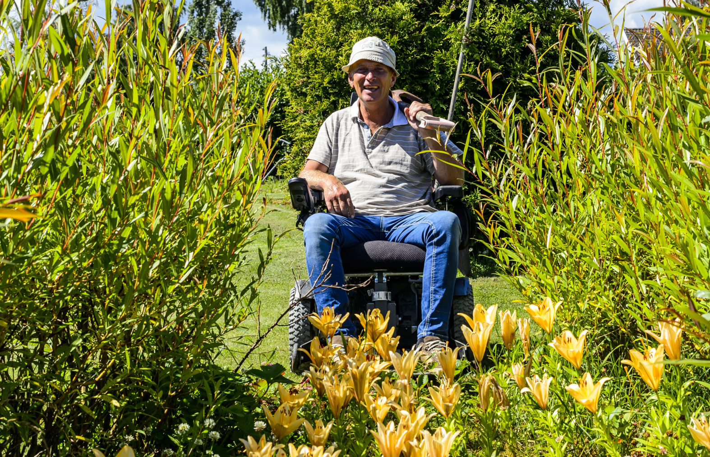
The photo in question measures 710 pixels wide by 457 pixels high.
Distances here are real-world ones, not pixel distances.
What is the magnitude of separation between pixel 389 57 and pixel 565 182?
1566 mm

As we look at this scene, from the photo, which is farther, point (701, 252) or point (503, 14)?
point (503, 14)

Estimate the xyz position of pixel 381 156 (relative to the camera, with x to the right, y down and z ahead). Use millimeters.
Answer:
(148, -403, 3201)

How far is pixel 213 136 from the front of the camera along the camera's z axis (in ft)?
5.13

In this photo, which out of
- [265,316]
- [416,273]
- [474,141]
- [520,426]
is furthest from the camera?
[474,141]

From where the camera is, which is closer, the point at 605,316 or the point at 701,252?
the point at 701,252

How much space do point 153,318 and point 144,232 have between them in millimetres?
281

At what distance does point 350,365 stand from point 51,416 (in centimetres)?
67

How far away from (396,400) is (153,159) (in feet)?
2.52

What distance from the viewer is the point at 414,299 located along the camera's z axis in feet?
9.76

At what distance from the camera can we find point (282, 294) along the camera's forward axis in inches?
187

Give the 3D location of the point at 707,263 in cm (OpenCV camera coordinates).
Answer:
(67, 7, 108)

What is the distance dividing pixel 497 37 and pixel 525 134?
0.88 meters

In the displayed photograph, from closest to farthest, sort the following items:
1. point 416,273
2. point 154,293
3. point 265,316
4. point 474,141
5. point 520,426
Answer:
point 154,293 → point 520,426 → point 416,273 → point 265,316 → point 474,141

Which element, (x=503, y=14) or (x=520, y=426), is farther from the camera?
(x=503, y=14)

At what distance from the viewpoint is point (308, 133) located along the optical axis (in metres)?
6.24

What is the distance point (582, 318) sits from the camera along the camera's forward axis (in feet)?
5.74

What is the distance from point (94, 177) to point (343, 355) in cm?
71

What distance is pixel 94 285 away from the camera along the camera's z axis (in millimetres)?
1188

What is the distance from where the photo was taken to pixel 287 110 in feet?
22.3

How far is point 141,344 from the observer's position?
1.27 meters

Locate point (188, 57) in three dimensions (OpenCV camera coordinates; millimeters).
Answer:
(-400, -412, 1371)

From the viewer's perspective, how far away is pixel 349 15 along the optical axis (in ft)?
17.5
